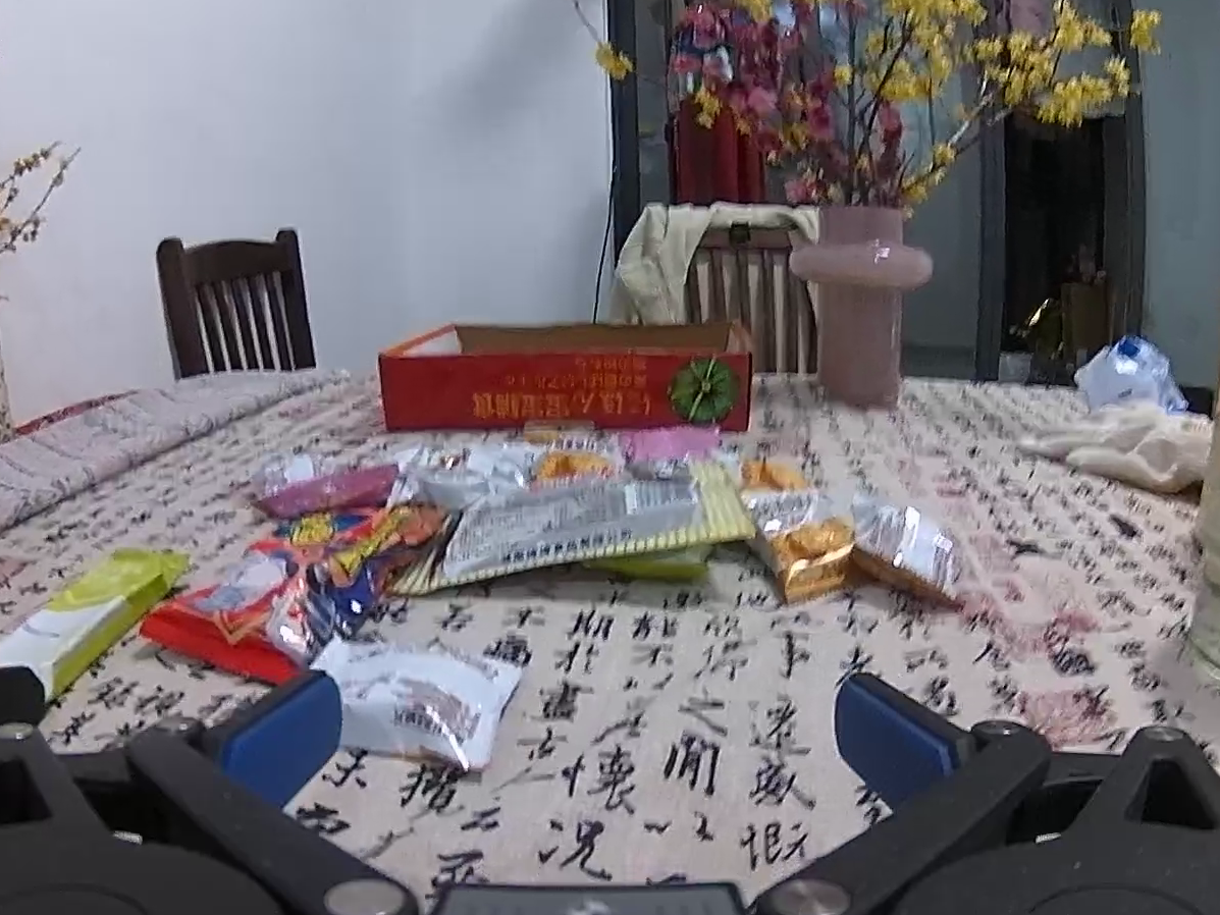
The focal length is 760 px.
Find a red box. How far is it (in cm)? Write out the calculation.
Position in the image: (569, 387)
Opposite edges: (379, 376), (753, 376)
Span in the image = 753 − 379 = 374 px
Actual span ≈ 32.2 cm
Depth = focal length × actual span ÷ span in the image = 760 × 32.2 ÷ 374 = 65.4 cm
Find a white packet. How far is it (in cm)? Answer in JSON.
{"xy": [426, 698], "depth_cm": 24.6}
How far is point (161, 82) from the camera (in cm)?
96.6
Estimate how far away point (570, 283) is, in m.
2.086
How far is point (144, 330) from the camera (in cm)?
103.0
